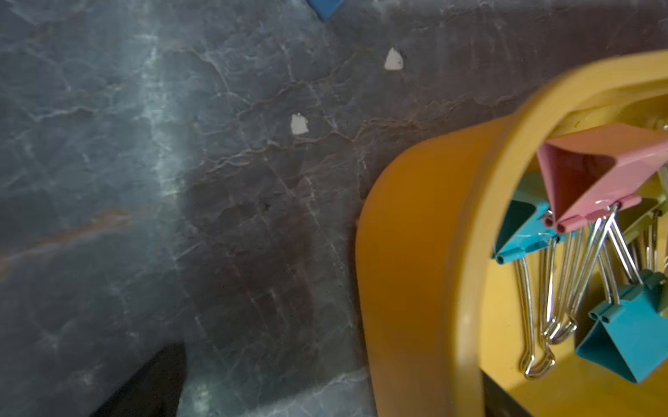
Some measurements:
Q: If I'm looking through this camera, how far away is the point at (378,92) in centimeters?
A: 11.8 cm
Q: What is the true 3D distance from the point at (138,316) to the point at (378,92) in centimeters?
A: 11.5 cm
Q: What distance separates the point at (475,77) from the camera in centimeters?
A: 13.7 cm
